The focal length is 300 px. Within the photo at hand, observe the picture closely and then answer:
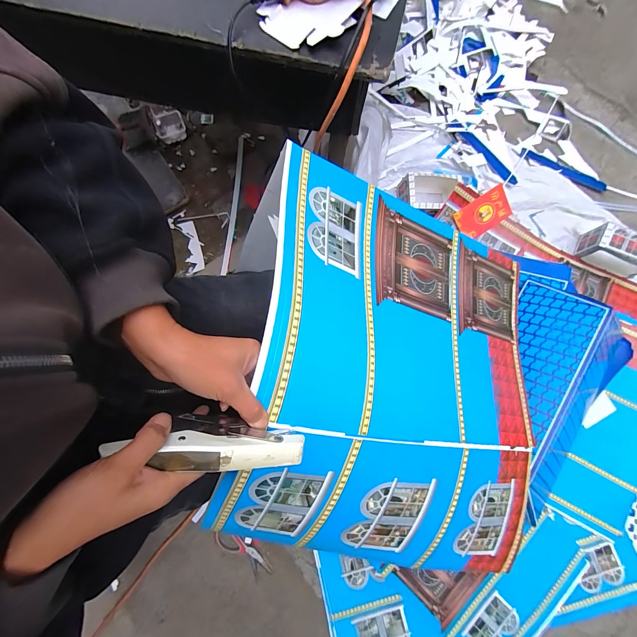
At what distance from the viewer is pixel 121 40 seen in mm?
419

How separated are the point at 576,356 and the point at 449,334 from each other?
39.8cm

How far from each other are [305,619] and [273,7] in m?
1.089

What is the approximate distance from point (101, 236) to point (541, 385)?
81.3 cm

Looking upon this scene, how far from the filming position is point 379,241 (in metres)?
0.439

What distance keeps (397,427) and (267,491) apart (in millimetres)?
168

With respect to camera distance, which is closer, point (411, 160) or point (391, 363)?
point (391, 363)

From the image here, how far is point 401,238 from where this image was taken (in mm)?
468

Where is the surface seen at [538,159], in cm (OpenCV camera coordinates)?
(67.7, -48.9, 92.7)

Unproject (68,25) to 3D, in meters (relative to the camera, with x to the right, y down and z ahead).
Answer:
(-0.345, -0.404, 0.416)

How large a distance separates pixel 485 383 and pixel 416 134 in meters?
0.815

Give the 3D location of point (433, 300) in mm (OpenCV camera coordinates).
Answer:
(182, -29, 477)

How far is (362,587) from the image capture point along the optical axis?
667mm

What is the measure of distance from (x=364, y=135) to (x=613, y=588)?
1141 mm

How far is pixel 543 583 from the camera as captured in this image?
2.204 feet

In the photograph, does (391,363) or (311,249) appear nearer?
(311,249)

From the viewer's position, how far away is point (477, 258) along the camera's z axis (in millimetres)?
555

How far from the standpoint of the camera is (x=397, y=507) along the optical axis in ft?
1.269

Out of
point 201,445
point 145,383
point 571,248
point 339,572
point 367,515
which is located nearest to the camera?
point 201,445

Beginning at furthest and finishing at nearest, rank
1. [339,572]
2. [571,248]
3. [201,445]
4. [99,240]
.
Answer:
[571,248], [339,572], [201,445], [99,240]

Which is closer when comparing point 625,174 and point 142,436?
point 142,436

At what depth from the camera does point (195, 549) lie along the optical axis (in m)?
0.668

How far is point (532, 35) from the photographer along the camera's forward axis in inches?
40.49
